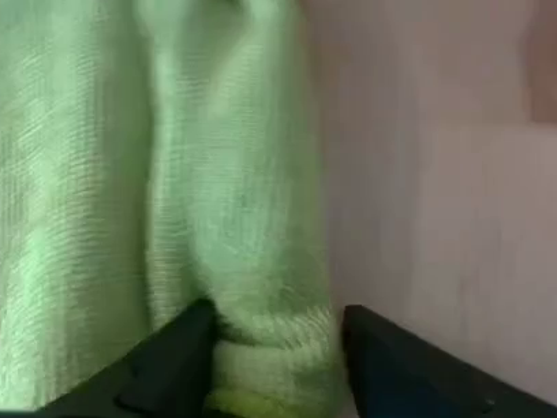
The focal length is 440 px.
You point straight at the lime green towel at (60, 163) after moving 2.2 inches to the left and 1.5 inches up.
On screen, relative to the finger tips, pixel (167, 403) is lower.
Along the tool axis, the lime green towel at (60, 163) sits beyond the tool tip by 0.5 inches.
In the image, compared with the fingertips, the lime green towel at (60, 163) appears higher.
